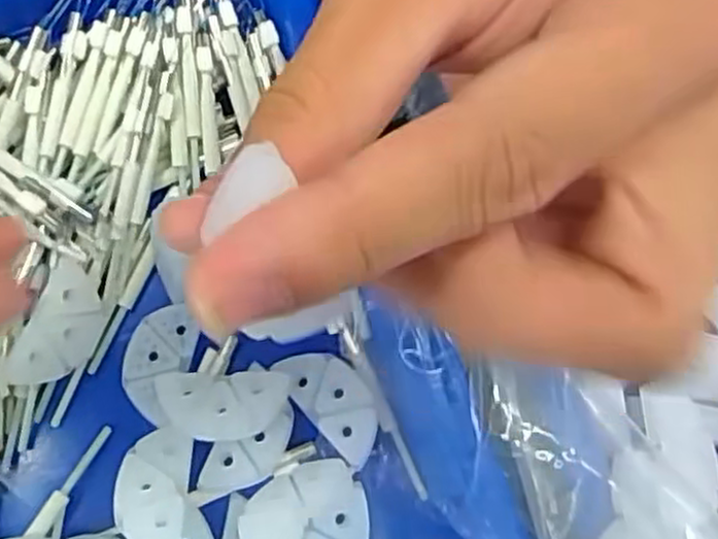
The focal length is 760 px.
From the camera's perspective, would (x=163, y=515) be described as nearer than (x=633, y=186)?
No

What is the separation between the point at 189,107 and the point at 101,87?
0.095ft

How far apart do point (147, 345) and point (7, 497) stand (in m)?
0.062

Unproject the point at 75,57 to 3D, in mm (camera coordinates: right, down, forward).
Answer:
(-90, -67, 235)

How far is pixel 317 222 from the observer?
0.099m

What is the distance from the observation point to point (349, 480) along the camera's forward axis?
0.221m

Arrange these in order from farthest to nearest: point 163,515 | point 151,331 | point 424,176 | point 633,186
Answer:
point 151,331 → point 163,515 → point 633,186 → point 424,176

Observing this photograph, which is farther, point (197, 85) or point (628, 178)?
point (197, 85)

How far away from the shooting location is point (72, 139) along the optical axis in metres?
0.233

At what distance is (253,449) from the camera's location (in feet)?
0.731

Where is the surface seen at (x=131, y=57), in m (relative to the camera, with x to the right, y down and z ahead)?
(-0.073, -0.067, 0.238)

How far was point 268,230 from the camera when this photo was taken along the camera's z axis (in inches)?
3.88

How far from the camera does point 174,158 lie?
0.773 ft

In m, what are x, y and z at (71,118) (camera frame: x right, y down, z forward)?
(-0.091, -0.048, 0.234)

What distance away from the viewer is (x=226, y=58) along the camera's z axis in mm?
244

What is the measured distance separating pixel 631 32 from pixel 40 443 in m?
0.197

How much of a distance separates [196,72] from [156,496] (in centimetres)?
12.9

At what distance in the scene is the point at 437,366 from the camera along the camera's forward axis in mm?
215

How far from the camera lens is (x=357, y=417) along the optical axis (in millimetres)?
226

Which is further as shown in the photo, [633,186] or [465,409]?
[465,409]

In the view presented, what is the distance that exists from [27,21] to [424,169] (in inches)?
7.69

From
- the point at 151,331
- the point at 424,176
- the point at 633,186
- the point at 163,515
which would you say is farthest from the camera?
the point at 151,331

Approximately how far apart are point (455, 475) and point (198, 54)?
0.150 m
